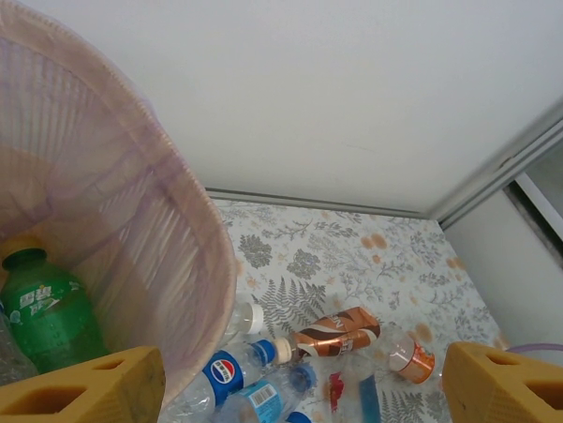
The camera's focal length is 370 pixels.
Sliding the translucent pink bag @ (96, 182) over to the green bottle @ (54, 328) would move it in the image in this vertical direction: down.
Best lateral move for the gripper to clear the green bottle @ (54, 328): right.
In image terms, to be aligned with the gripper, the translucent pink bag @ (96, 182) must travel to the right.
